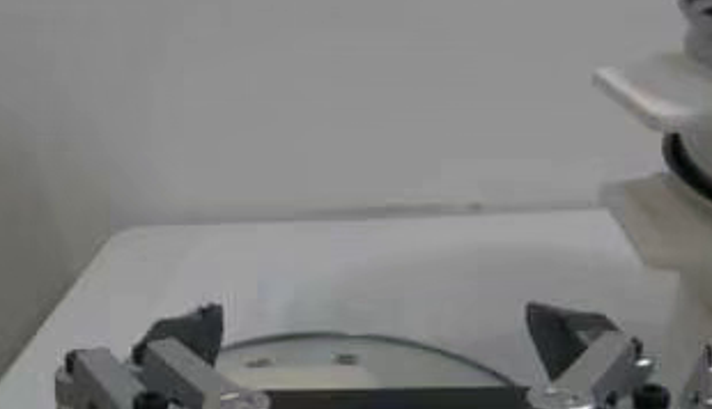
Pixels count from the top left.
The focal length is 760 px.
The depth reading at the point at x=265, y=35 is 64 centimetres.
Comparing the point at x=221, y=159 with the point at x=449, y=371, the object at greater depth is the point at x=221, y=159.
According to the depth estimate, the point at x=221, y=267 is 61 centimetres from the camera.
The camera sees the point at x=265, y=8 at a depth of 63 centimetres.
